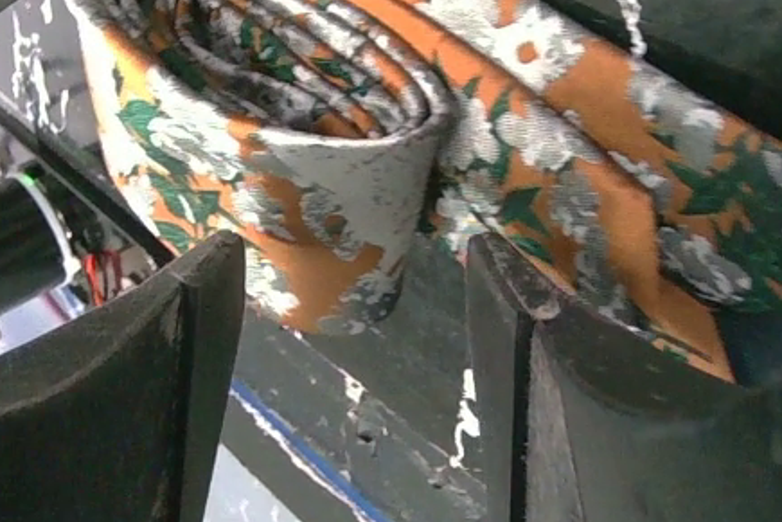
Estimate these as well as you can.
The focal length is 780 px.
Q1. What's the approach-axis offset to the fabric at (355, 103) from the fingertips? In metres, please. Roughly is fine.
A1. 0.04 m from the fingertips.

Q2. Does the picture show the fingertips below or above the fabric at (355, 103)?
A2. In the picture, the fingertips are below the fabric at (355, 103).

